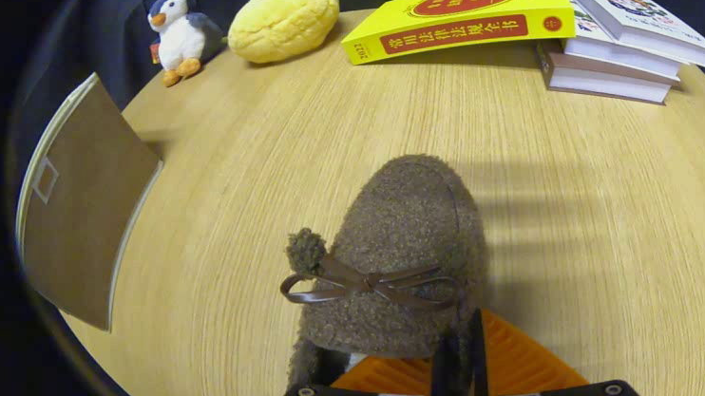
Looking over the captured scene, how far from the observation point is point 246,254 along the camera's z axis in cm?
24.8

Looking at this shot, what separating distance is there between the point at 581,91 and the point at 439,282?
0.29m

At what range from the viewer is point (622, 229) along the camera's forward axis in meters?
0.17

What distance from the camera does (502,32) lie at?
0.25 meters

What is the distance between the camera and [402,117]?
0.947 feet

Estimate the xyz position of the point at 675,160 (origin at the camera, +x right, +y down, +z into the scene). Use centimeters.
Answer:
(29.8, -4.2, 17.5)

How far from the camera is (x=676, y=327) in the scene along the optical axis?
0.11 m

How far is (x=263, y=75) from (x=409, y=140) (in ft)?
0.91

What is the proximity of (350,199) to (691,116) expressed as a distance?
0.41 m

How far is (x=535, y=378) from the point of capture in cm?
7.3

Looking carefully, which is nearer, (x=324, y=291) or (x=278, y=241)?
(x=324, y=291)

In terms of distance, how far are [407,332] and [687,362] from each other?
211 millimetres

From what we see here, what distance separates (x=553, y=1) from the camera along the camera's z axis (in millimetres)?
210

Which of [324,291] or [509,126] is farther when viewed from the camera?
[509,126]

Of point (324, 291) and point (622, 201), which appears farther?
point (622, 201)

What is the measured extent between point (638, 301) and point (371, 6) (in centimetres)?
69.9

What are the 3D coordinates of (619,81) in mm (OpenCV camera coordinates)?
(274, -151, 221)

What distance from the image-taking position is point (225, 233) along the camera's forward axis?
268mm

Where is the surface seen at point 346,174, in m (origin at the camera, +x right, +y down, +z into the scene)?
(-0.006, -0.023, 0.267)

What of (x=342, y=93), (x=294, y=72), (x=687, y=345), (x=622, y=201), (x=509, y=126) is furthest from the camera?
(x=294, y=72)

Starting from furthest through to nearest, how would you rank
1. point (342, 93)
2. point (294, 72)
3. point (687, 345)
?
point (294, 72), point (342, 93), point (687, 345)

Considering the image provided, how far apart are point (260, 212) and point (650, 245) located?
0.32m

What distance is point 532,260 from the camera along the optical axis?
0.18m
